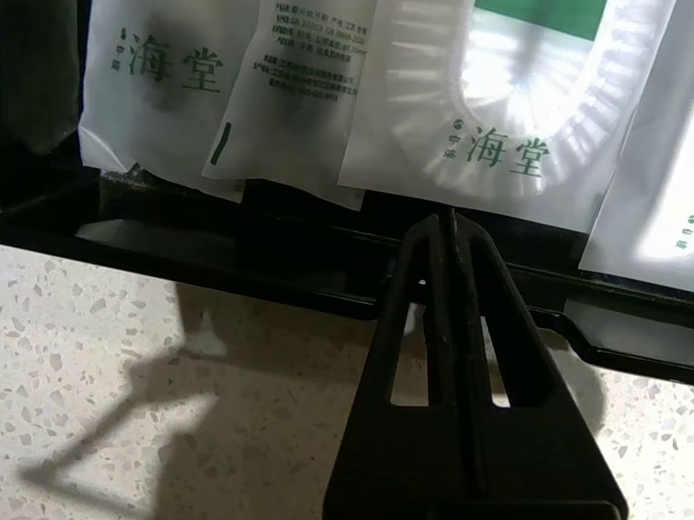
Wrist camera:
How far does the camera sit from the point at [13, 482]?
=> The estimated depth of the point at [13, 482] from the camera is 18.3 cm.
Now determine: the point at [609, 144] or the point at [161, 332], which is farther from the camera?
=> From the camera's viewpoint, the farther of the point at [609, 144] and the point at [161, 332] is the point at [161, 332].
What is the distance between the camera and the point at [601, 54]?
=> The z-distance from the camera to the point at [601, 54] is 13.0 cm.
Tell me the distance from the viewpoint to the point at [215, 252].
=> The distance from the camera to the point at [215, 252] is 13.8 cm.
If I'm looking through this camera, how far away is the point at [669, 265]?
=> In camera coordinates, the point at [669, 265] has a depth of 14.6 cm.
